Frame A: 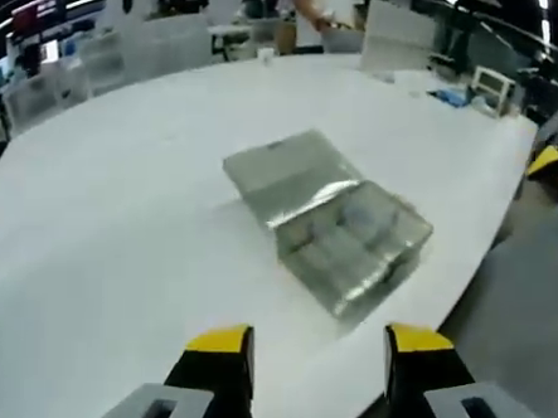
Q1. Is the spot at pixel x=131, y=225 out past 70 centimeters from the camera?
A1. No.

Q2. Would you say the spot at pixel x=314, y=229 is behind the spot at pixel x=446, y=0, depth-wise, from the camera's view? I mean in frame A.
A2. No.

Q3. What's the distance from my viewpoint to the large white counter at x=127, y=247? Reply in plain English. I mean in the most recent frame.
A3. The camera sees the large white counter at x=127, y=247 at a depth of 31.8 centimeters.

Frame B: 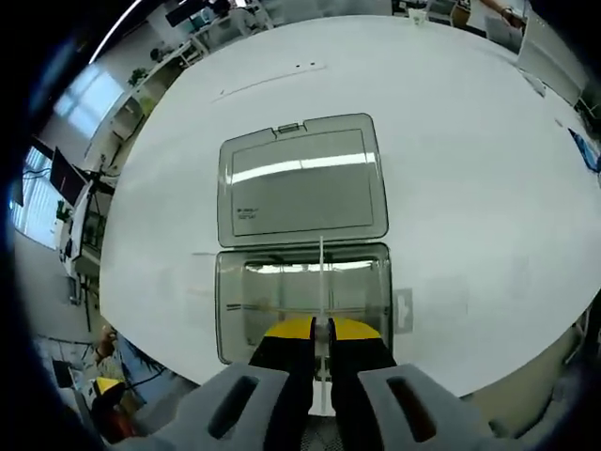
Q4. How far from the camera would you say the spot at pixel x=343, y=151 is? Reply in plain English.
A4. The z-distance from the camera to the spot at pixel x=343, y=151 is 17.0 centimeters.

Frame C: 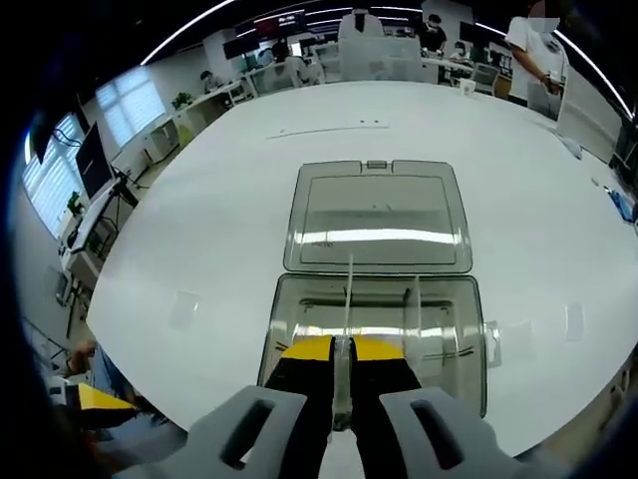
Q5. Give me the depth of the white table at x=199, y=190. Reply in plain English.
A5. The estimated depth of the white table at x=199, y=190 from the camera is 37.2 centimeters.

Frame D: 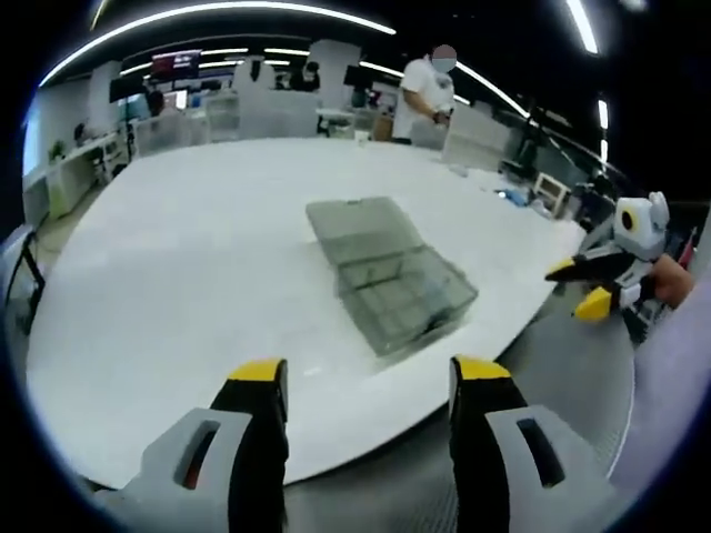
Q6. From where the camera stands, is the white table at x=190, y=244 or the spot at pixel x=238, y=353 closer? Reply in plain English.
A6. When the white table at x=190, y=244 and the spot at pixel x=238, y=353 are compared by distance to the camera, the closer is the spot at pixel x=238, y=353.

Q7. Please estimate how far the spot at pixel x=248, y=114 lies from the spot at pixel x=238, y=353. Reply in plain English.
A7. The distance separating the spot at pixel x=248, y=114 and the spot at pixel x=238, y=353 is roughly 126.7 centimeters.

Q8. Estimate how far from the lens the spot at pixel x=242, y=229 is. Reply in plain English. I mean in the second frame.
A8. Seen from the camera, the spot at pixel x=242, y=229 lies at a depth of 19.1 centimeters.

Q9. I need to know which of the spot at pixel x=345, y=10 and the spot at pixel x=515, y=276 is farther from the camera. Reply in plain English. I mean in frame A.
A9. Given the spot at pixel x=345, y=10 and the spot at pixel x=515, y=276, the farther one from the lens is the spot at pixel x=345, y=10.

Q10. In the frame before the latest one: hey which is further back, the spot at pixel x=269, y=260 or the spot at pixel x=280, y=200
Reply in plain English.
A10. When the spot at pixel x=269, y=260 and the spot at pixel x=280, y=200 are compared by camera distance, the farther is the spot at pixel x=280, y=200.

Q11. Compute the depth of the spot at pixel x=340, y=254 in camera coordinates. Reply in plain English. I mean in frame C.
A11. The photo places the spot at pixel x=340, y=254 at a depth of 18.0 centimeters.

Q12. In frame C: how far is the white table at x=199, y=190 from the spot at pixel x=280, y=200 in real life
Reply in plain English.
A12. The 3D distance between the spot at pixel x=280, y=200 and the white table at x=199, y=190 comes to 22.7 centimeters.

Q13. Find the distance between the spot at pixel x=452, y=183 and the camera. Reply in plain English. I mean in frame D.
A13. The photo places the spot at pixel x=452, y=183 at a depth of 89.3 centimeters.

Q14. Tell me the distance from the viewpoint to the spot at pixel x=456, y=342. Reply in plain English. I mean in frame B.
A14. The range from the camera to the spot at pixel x=456, y=342 is 14.6 centimeters.

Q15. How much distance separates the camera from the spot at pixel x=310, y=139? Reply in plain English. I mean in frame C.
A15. The depth at the spot at pixel x=310, y=139 is 41.2 centimeters.

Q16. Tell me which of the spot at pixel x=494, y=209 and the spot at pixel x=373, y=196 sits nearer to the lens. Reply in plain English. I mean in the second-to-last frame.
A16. Weighing the spot at pixel x=494, y=209 against the spot at pixel x=373, y=196 for camera distance, the nearer is the spot at pixel x=373, y=196.

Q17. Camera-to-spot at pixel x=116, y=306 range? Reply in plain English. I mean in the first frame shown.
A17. Seen from the camera, the spot at pixel x=116, y=306 lies at a depth of 25.4 centimeters.

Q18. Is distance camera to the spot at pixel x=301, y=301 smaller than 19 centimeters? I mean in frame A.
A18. No.

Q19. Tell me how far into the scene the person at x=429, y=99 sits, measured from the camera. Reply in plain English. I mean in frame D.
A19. The depth of the person at x=429, y=99 is 133.1 centimeters.

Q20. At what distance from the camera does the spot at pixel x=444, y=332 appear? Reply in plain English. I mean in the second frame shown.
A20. Along the camera's viewing axis, the spot at pixel x=444, y=332 is 15.4 centimeters out.

